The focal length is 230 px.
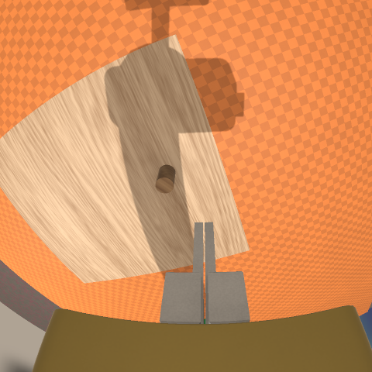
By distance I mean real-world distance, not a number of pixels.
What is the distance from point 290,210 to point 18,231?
1.488 feet

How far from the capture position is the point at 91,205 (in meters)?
0.29

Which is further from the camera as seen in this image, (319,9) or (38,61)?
(38,61)

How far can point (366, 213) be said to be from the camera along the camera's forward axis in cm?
29.2

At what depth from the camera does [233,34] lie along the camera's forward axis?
175 millimetres

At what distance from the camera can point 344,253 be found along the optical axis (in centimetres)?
34.5

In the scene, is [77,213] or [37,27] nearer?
[37,27]

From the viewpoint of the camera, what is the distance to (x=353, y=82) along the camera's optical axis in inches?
7.38

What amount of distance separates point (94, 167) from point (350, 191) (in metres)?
0.35

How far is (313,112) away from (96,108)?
23.7 centimetres

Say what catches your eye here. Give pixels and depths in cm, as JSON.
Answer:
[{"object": "cylinder", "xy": [165, 179], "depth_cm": 23.0}]

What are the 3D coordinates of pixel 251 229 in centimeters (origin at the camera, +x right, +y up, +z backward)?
(9.2, -6.1, -30.5)

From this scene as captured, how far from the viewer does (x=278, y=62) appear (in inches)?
7.39

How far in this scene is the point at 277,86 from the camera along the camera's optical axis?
0.20m

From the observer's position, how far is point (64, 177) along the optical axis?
0.865 feet

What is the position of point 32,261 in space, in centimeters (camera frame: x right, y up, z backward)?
(-32.1, -15.5, -37.5)

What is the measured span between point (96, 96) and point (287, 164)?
22.9 cm

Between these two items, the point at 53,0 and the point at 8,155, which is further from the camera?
the point at 8,155
